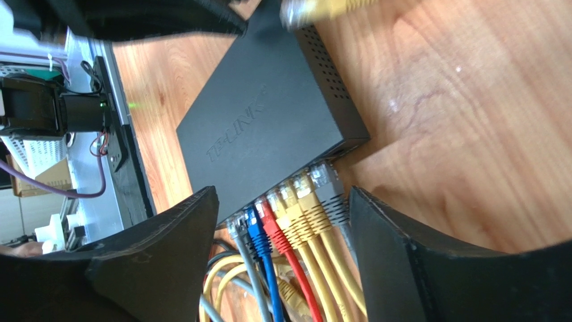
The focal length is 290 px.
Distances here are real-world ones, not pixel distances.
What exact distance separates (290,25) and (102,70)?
476mm

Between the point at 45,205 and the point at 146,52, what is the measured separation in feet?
16.190

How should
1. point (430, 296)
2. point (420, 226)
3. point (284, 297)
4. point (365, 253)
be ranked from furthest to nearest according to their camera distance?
1. point (284, 297)
2. point (365, 253)
3. point (420, 226)
4. point (430, 296)

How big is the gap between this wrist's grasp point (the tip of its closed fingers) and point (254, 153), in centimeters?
4.6

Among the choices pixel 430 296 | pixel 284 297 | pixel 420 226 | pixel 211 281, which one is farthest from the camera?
pixel 211 281

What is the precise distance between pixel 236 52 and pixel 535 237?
181 mm

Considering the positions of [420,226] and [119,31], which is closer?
[420,226]

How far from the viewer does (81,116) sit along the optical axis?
45.4 centimetres

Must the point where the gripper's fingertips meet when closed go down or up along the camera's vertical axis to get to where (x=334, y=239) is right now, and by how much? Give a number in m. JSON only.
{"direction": "down", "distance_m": 0.030}

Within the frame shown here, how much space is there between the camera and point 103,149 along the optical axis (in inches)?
20.59

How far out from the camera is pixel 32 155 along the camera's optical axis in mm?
790

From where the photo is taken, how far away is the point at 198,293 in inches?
4.66

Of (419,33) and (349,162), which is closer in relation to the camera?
(419,33)

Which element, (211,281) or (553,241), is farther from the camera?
(211,281)

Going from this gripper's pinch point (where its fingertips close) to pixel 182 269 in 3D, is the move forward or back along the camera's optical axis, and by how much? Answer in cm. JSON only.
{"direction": "back", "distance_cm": 4.9}

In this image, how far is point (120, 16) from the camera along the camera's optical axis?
141 mm

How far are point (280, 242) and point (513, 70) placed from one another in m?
0.146

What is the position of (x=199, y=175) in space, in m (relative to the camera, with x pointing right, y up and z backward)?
(-0.069, -0.013, -0.241)

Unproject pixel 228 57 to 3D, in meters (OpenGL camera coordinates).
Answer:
(-0.037, 0.070, -0.196)

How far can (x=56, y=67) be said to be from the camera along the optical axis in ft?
2.377

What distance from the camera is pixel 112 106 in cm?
47.2

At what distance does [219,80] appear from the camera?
0.207 m

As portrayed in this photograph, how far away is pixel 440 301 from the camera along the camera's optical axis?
61 millimetres

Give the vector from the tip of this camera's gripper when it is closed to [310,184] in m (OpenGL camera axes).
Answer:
(0.017, 0.004, -0.014)

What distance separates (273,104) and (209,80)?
73mm

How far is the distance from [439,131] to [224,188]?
14.7 cm

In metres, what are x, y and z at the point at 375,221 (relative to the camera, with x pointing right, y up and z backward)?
(0.033, -0.022, -0.102)
